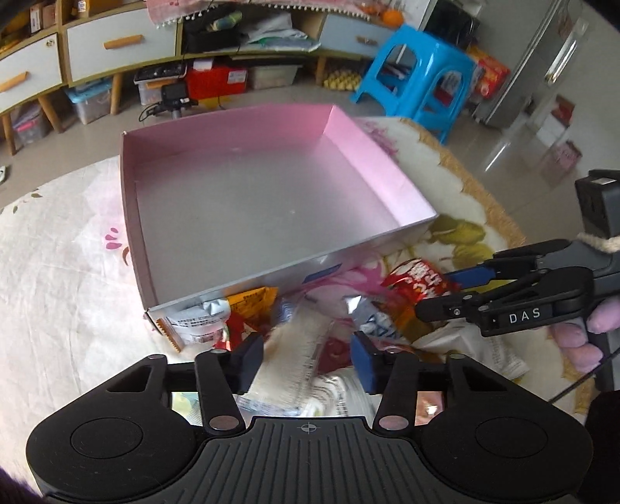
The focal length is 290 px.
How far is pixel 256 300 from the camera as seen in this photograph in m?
0.174

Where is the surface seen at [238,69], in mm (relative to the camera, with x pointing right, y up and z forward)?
(-263, 732, 859)

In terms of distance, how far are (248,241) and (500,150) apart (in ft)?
6.666

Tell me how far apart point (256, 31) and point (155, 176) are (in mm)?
924

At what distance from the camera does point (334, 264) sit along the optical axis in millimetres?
214

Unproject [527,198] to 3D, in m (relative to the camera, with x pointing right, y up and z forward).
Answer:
(1.265, 0.410, 1.300)

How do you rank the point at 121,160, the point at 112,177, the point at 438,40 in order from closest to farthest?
the point at 121,160 < the point at 112,177 < the point at 438,40

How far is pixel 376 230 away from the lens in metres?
0.280

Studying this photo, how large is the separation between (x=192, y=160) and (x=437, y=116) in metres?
1.106

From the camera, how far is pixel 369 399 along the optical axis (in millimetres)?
142

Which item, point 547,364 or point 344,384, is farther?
point 547,364

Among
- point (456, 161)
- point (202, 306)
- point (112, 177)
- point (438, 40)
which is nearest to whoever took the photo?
point (202, 306)

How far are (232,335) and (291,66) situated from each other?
1198 millimetres

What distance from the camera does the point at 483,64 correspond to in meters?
1.183

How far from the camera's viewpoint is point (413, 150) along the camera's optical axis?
39.9 cm

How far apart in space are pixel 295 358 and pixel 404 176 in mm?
207

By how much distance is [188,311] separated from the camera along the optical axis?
15.3 centimetres

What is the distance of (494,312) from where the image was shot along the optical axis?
0.491 feet

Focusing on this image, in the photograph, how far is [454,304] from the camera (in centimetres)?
18.4

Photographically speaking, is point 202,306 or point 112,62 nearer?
point 202,306

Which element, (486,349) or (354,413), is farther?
(486,349)

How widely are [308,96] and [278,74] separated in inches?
6.31

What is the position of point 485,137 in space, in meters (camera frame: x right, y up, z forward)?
(1.176, 0.877, 1.536)
